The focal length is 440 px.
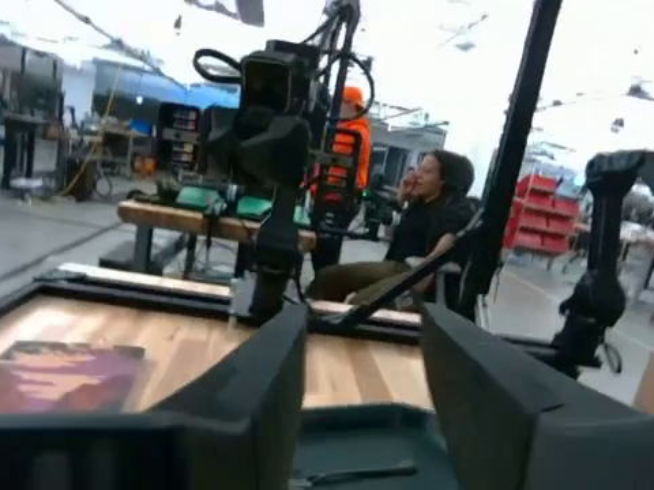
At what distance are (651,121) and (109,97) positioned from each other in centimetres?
603.0

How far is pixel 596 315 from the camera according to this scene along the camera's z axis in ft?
2.647

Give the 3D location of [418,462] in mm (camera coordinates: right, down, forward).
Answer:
(98, 231, 465)

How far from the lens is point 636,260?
545.8 centimetres

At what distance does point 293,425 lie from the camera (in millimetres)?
85

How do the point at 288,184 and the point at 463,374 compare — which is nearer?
the point at 463,374

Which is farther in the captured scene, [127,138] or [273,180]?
[127,138]

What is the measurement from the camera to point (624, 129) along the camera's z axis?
15.532 ft

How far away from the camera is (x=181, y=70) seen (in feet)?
16.762

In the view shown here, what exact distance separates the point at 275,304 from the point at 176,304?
165 mm

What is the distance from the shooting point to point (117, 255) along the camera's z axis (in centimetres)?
219.9

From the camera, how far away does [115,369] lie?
51.8 cm

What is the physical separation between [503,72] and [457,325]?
5.491m

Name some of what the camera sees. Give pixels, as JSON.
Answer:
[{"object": "person", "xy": [428, 218]}]

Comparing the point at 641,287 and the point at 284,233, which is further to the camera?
the point at 641,287

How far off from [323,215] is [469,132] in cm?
348.3

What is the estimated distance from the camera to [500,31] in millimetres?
4523

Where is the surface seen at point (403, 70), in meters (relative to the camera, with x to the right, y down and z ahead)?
(0.849, -1.932, 4.868)
